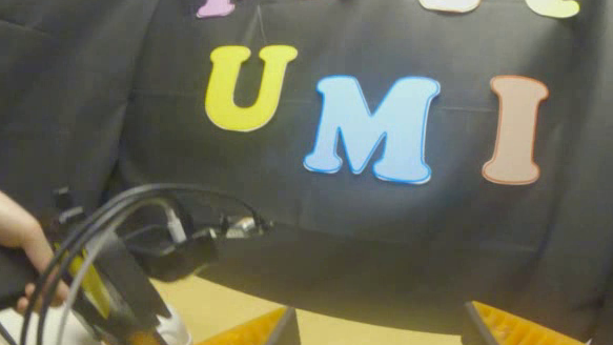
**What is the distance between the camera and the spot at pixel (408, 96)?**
approx. 798 mm

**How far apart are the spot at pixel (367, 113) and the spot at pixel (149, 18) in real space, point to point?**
approx. 1129 mm

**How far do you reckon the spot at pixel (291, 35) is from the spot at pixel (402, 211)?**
approx. 678 mm

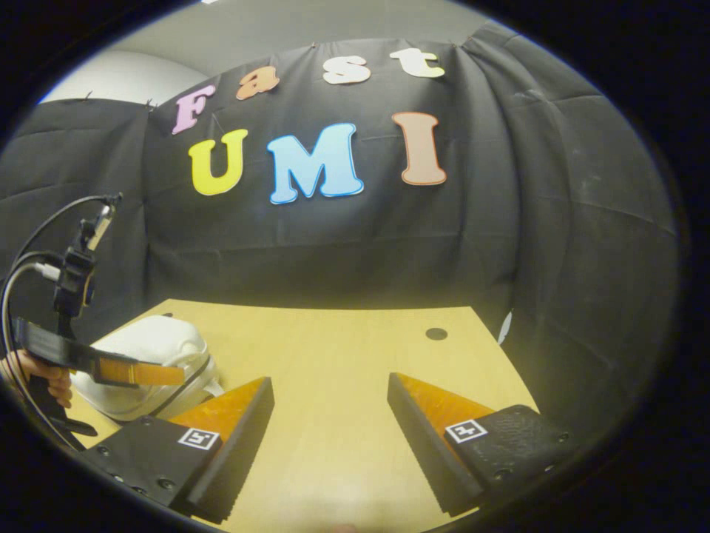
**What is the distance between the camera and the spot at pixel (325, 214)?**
approx. 765 mm

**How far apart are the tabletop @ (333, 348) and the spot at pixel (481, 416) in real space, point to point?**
approx. 462 mm

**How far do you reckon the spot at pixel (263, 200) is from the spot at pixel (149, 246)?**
approx. 760 mm

